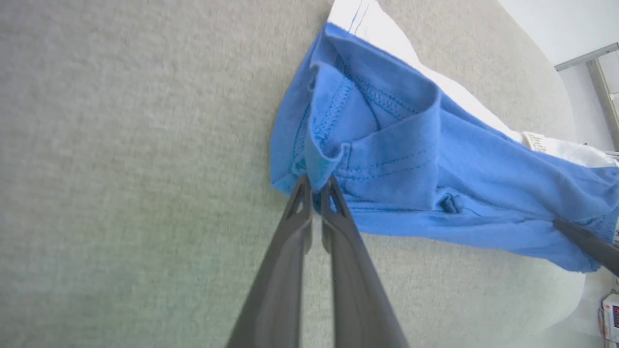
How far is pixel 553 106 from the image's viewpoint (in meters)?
0.313

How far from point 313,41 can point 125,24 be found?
93mm

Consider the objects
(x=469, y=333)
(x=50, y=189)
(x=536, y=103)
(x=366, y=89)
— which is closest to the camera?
(x=50, y=189)

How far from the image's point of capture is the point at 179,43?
0.357ft

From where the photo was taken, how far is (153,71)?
0.104 m

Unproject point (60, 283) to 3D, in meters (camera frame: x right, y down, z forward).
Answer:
(-0.100, 0.049, 0.090)

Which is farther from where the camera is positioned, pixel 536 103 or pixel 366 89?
pixel 536 103

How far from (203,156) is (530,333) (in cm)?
40.0

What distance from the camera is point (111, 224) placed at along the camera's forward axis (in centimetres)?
9.7

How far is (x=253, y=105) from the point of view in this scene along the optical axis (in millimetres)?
122

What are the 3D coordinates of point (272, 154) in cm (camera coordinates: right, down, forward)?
(-1.8, -0.5, 12.4)

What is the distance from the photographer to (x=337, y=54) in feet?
0.463

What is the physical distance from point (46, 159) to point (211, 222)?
0.068 meters

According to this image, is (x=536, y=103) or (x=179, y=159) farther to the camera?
(x=536, y=103)

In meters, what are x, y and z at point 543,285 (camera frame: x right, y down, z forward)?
(0.290, 0.149, 0.271)

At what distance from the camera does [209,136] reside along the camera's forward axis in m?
0.113

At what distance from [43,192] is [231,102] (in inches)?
3.29

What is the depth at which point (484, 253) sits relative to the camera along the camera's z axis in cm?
21.0

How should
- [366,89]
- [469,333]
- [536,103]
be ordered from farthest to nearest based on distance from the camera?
[536,103] → [469,333] → [366,89]

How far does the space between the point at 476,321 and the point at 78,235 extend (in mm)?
301

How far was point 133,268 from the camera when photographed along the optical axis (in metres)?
0.101

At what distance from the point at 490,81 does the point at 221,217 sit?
0.273 m

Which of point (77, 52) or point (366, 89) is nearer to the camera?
point (77, 52)
